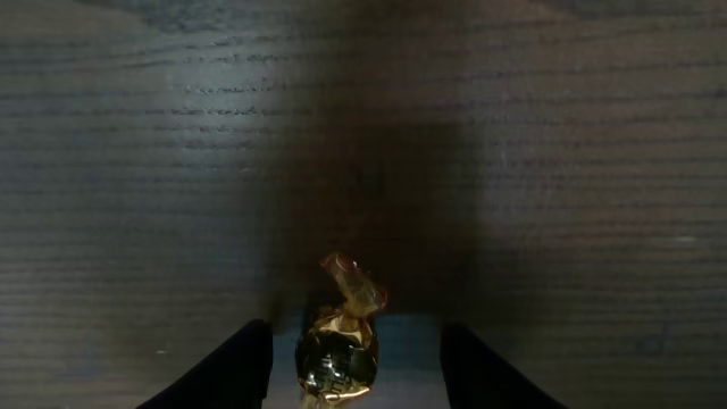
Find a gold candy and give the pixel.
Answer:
[336,349]

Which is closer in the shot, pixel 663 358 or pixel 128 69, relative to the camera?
pixel 128 69

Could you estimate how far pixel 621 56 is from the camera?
82mm

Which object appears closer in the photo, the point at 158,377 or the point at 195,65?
the point at 195,65

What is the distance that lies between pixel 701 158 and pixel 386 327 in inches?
3.46

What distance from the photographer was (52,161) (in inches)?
3.42

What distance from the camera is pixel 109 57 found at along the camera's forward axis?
0.080 metres

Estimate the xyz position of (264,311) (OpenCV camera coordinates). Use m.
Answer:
(-0.026, 0.028, 0.100)

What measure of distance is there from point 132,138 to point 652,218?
12.8 centimetres

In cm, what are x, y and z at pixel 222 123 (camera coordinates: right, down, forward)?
(-3.2, -1.9, 8.5)

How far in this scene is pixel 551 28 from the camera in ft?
0.262

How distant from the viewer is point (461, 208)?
0.092 metres

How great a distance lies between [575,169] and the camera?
0.089 metres

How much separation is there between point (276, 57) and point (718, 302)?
131mm

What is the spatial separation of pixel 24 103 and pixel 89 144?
0.015 m

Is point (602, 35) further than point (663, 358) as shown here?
No

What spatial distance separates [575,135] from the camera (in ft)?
0.284

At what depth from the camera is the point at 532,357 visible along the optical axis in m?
0.105
